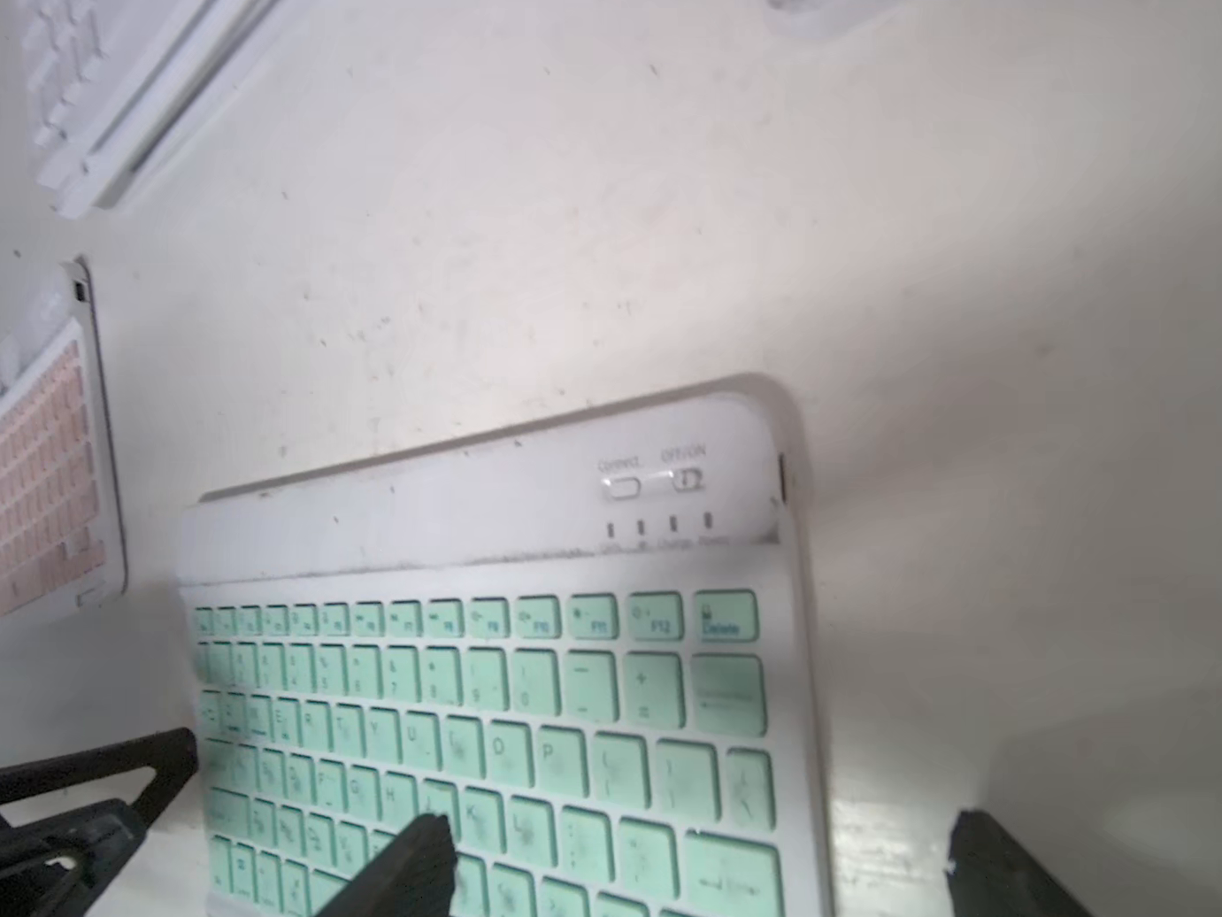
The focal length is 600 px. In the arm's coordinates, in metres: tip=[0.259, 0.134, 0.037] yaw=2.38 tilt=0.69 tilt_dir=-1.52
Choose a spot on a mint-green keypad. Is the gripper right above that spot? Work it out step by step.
Mint-green keypad: pixel (538, 608)
Spot straight below the gripper: (768, 783)
Error right in the picture ~ -0.059 m
Error up in the picture ~ 0.027 m
Picture right, in the arm's axes = (cos(yaw), sin(yaw)) = (cos(2.38), sin(2.38)) = (-0.724, 0.690)
Picture up, in the arm's axes = (-sin(yaw), cos(yaw)) = (-0.690, -0.724)
Move = error right * picture right + error up * picture up = -0.059 * (-0.724, 0.690) + 0.027 * (-0.690, -0.724) = (0.024, -0.060) m
Target = tip + move = (0.259, 0.134) + (0.024, -0.060) = (0.283, 0.074) m
Length of the move = sqrt(0.024**2 + (-0.060)**2) = 0.065 m
Lined up (within 0.02 m)? 0.065 >= 0.02, so no
